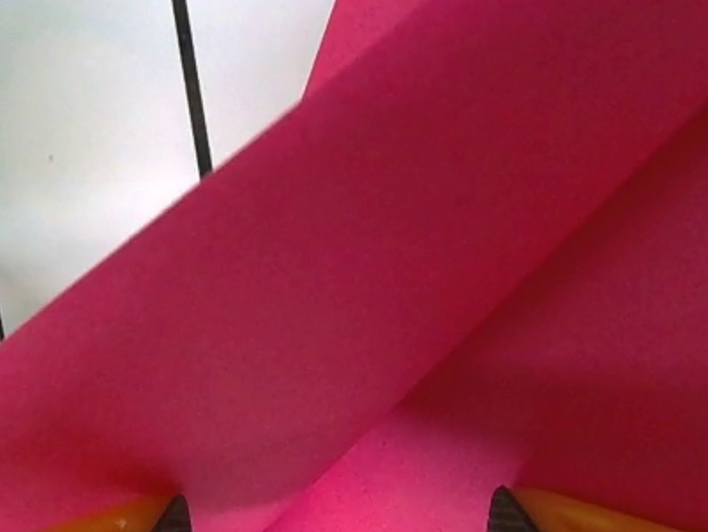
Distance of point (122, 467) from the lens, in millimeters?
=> 86
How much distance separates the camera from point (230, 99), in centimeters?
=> 11.8
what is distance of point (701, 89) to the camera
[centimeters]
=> 7.1
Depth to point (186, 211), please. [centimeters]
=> 7.1
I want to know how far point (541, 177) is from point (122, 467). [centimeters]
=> 6.1
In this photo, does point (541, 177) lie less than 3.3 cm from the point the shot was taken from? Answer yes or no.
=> No.
